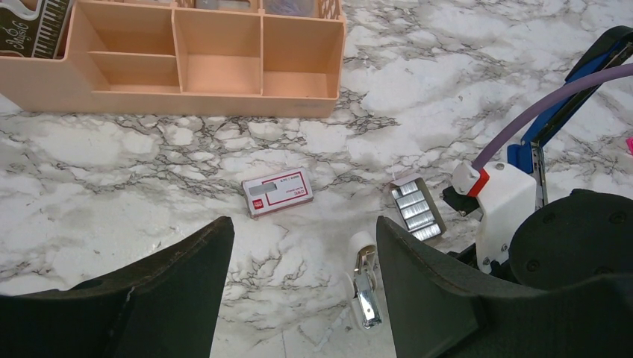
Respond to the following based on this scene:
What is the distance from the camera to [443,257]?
0.10 m

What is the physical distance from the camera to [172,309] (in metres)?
0.09

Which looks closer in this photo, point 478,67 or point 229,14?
point 229,14

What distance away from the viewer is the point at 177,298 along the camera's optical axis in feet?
0.29

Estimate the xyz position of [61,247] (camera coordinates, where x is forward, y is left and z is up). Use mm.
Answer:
(300, 242, -61)

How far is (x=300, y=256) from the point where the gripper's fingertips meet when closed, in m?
0.20

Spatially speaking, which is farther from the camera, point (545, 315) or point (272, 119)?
point (272, 119)

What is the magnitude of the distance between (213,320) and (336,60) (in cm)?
30.2

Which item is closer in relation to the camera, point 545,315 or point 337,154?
point 545,315

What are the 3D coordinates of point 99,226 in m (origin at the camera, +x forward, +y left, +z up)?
(0.310, 0.213, -0.042)

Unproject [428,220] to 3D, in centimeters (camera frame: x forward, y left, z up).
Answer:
(36.7, -12.3, -4.3)

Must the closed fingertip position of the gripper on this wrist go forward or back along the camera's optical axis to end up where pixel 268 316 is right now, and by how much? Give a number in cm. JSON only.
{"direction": "forward", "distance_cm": 16.6}

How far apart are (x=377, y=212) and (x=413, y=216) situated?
41 millimetres

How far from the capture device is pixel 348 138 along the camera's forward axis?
38.6cm

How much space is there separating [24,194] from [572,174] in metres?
0.64

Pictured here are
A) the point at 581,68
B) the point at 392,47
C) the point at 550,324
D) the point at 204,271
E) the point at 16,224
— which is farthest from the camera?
the point at 392,47

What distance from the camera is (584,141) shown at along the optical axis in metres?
0.45

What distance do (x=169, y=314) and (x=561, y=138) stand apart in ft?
1.75

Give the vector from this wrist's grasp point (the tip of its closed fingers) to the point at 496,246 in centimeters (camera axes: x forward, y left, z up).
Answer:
(8.0, -13.4, -2.7)

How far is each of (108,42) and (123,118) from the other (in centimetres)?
7.6

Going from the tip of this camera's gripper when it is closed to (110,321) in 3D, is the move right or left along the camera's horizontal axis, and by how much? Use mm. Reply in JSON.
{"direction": "left", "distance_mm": 32}

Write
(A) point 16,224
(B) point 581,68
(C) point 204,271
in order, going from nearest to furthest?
(C) point 204,271
(A) point 16,224
(B) point 581,68

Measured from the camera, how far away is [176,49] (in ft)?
0.99

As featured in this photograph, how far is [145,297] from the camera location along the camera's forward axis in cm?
7.2

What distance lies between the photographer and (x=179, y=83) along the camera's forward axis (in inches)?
12.55

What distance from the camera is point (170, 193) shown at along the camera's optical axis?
331mm

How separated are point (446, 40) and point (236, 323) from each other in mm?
454
